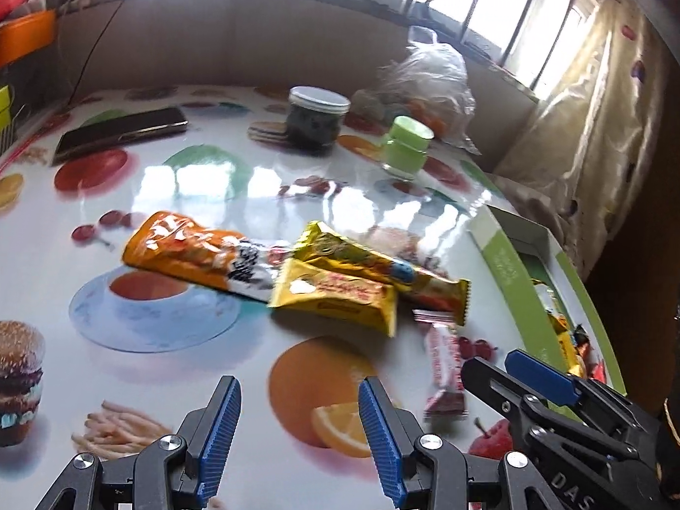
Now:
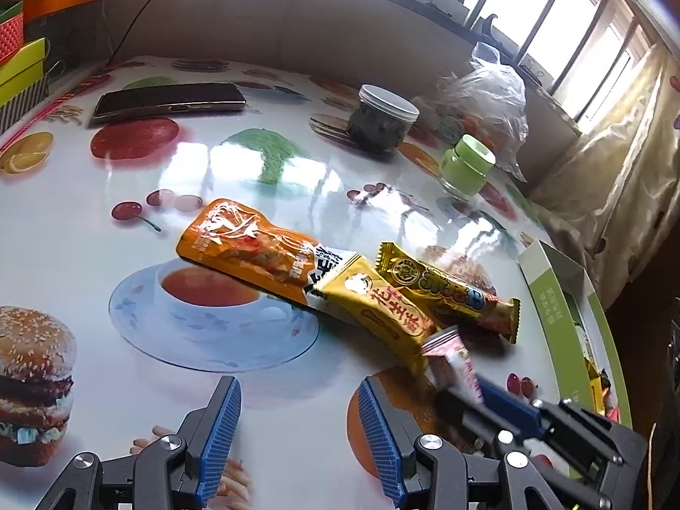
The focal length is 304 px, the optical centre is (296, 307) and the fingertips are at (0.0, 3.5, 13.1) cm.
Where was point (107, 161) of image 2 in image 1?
[67, 193]
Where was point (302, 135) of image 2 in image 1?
[239, 144]
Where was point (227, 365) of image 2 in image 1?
[160, 346]
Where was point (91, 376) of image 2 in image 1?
[56, 366]
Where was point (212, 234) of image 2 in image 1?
[149, 241]
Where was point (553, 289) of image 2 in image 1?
[505, 250]
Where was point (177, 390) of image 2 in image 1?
[121, 370]
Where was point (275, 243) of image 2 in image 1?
[200, 241]
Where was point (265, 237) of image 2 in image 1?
[192, 237]
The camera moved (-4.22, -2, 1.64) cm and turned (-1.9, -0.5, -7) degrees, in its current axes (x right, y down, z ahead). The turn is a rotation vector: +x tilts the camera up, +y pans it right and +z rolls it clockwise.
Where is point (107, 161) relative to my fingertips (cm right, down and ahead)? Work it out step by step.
Match in image 1: (67, 193)
Lens distortion: too large to triangulate
Depth by eye ~ 18.5 cm
Right of the camera ~ -15.0 cm
Down from the camera ~ -11.6 cm
Offset = (right, down, depth) - fingertips = (-15.0, -11.6, 18.5) - (0.0, 3.5, 13.1) = (-15.0, -15.1, 5.4) cm
Is that point where the fingertips would close? no
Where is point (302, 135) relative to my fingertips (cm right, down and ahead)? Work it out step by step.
Match in image 1: (239, 144)
Lens distortion: too large to triangulate
Depth by eye ~ 26.7 cm
Right of the camera ~ 0.6 cm
Down from the camera ~ -17.1 cm
Offset = (right, down, depth) - fingertips = (0.6, -17.1, 26.7) - (0.0, 3.5, 13.1) = (0.6, -20.6, 13.6) cm
Is that point where the fingertips would close? no
